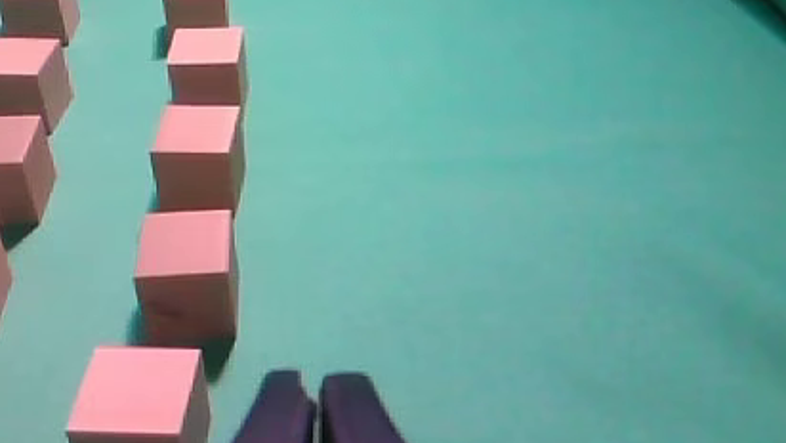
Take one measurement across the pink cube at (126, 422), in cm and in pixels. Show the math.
Real size ≈ 3.9 cm
Edge pixels: (69, 422), (208, 422)
Size in the image = 208 - 69 = 139 px
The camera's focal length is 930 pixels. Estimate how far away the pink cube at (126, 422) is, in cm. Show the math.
Depth = focal length * real size / size in the image = 930 * 3.9 / 139 = 26.1 cm
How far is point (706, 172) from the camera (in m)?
0.361
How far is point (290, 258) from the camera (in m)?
0.331
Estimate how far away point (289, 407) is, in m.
0.103
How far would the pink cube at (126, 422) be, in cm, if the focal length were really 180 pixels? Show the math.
Depth = focal length * real size / size in the image = 180 * 3.9 / 139 = 5.1 cm
